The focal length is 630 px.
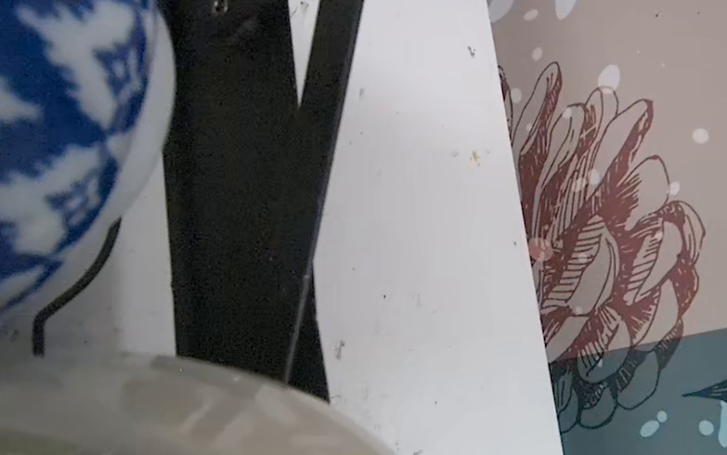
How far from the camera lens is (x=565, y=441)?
0.452 meters

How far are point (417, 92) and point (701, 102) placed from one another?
0.213m

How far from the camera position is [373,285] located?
278 mm

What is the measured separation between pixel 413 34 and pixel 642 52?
0.639ft

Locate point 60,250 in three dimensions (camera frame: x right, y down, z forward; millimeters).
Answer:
(-36, 4, 91)

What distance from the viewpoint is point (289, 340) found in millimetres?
155

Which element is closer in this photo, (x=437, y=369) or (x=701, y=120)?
(x=437, y=369)

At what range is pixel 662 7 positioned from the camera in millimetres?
438

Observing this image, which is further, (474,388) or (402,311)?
(474,388)

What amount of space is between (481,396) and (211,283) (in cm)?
18.9

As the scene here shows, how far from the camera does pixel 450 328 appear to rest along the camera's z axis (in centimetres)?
31.5

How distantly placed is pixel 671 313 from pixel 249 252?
345 mm

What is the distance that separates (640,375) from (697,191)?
0.427 ft

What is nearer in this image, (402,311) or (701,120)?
(402,311)

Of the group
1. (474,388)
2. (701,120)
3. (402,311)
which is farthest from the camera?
(701,120)

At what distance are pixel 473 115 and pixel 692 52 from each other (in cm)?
17.1

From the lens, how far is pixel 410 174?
0.323 m

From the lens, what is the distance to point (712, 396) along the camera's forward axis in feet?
1.252

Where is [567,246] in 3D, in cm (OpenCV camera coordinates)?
(15.9, 1.3, 46.9)

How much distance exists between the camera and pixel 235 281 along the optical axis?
0.172 meters

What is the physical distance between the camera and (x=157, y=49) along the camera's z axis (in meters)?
0.111

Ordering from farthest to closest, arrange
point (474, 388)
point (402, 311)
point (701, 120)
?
point (701, 120) > point (474, 388) > point (402, 311)

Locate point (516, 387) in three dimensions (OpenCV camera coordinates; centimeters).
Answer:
(9.0, 8.8, 35.2)
